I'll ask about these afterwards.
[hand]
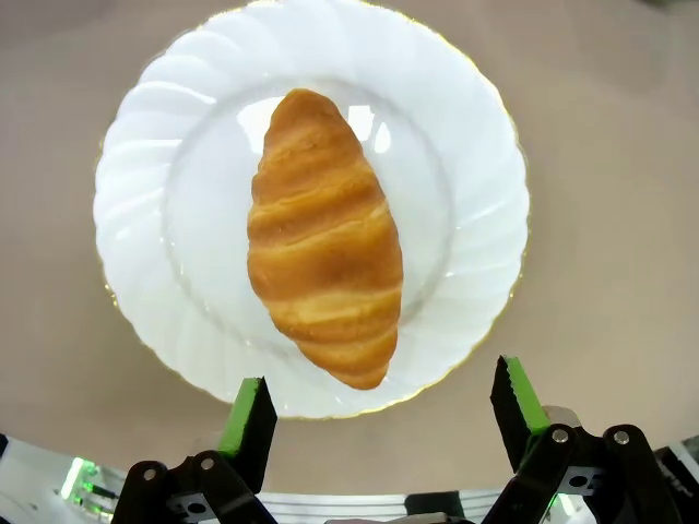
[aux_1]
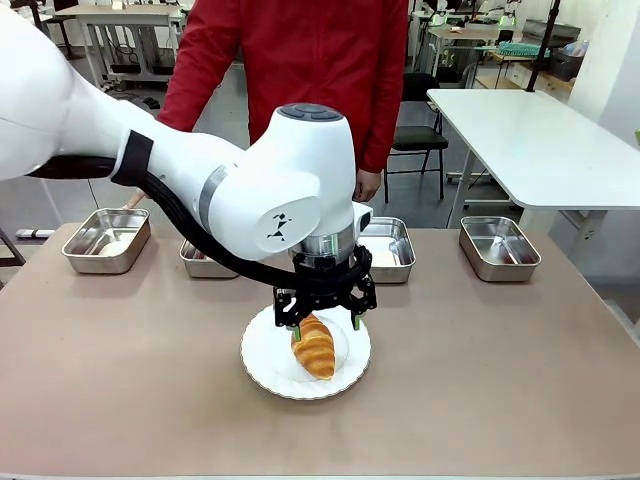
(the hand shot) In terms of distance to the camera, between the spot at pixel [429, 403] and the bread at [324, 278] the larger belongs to the spot at pixel [429, 403].
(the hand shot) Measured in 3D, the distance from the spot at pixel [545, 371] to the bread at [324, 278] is 19 cm.
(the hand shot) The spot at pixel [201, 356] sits 21 cm from the camera.
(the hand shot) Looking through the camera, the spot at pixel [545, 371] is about 25 cm away.
